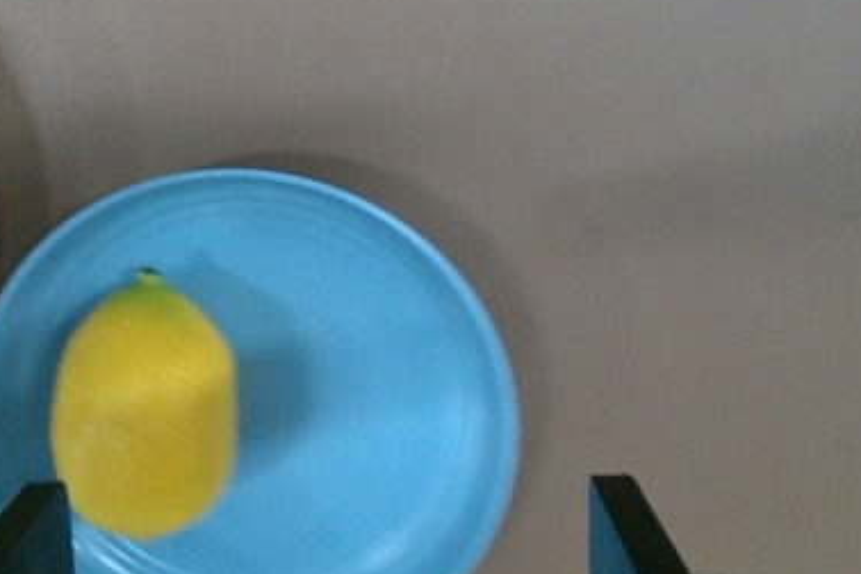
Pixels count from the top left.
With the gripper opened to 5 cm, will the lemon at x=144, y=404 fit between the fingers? nope
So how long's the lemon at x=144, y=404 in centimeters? Estimated 8.8 cm.
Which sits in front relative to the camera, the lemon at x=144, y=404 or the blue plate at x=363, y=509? The lemon, I think.
